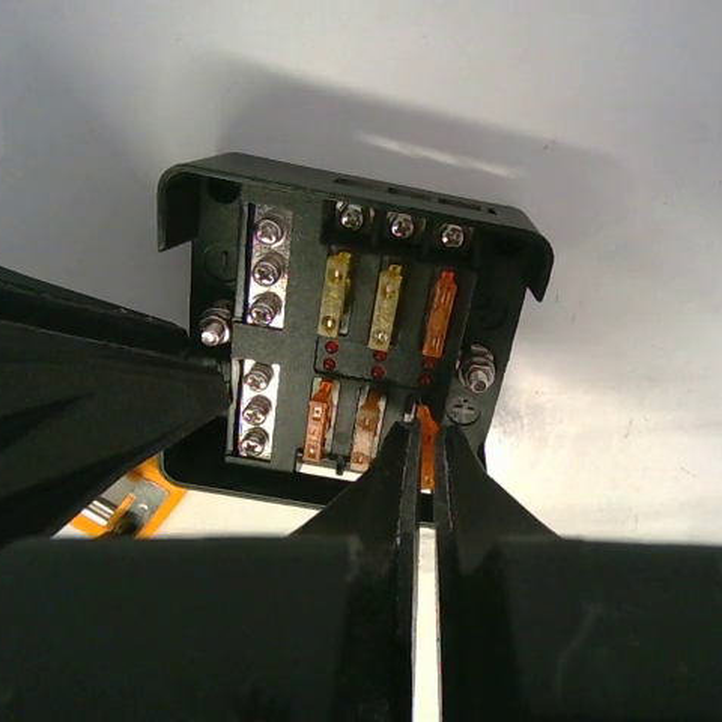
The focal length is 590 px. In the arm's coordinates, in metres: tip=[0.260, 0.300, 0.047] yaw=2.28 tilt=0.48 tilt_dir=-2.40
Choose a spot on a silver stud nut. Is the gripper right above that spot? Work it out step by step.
Silver stud nut: at (476, 369)
Going straight down, the gripper lands at: (418, 418)
Gap right in the image ≈ 0.015 m
Gap up in the image ≈ 0.013 m
Image right, in the arm's axes = (cos(yaw), sin(yaw)) = (cos(2.28), sin(2.28)) = (-0.651, 0.759)
Image up, in the arm's axes = (-sin(yaw), cos(yaw)) = (-0.759, -0.651)
Move = gap right * image right + gap up * image up = 0.015 * (-0.651, 0.759) + 0.013 * (-0.759, -0.651) = (-0.020, 0.003) m
New position = tip + move = (0.260, 0.300) + (-0.020, 0.003) = (0.240, 0.303) m
Distance to move = sqrt((-0.020)^2 + 0.003^2) = 0.02022 m
Lined up (within 0.02 m)? 0.02022 >= 0.02, so no
